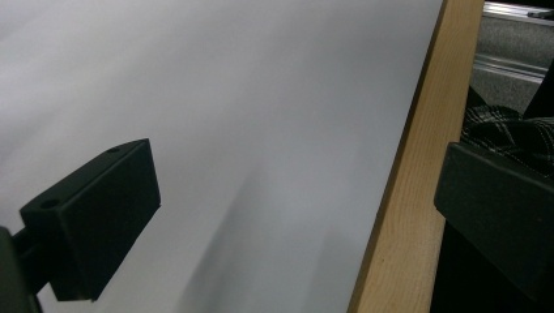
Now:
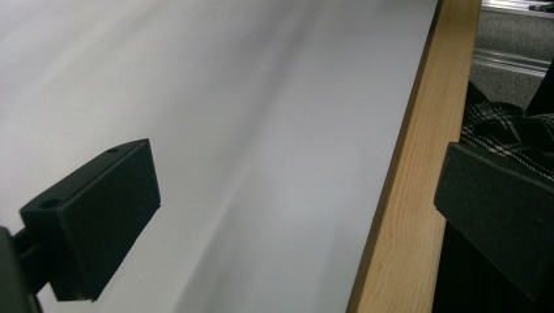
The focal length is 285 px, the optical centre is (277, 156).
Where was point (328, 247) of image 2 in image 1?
[333, 240]
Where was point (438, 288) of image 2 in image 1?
[437, 282]
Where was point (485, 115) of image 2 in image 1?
[482, 118]
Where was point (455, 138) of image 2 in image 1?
[455, 139]
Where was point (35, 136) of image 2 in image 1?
[47, 128]
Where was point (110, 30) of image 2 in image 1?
[119, 26]
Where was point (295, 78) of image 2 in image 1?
[302, 78]
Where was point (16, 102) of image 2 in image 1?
[27, 95]
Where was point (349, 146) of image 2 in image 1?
[354, 145]
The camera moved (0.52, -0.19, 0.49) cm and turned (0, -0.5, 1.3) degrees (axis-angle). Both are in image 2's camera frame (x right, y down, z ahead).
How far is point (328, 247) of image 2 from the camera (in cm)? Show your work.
In image 1: (333, 240)
Lens distortion: small
Without the rotation = (333, 240) rotated by (0, 0.5, -1.3) degrees = (337, 239)
Disparity in x = 337 - 328 = 9 px, too small to triangulate
Estimated depth ~ 11.9 cm
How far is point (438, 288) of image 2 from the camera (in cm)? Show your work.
In image 1: (437, 282)
Lens distortion: small
Without the rotation = (437, 282) rotated by (0, 0.5, -1.3) degrees = (443, 279)
Disparity in y = 279 - 288 = -9 px, too small to triangulate
Estimated depth ~ 12.1 cm
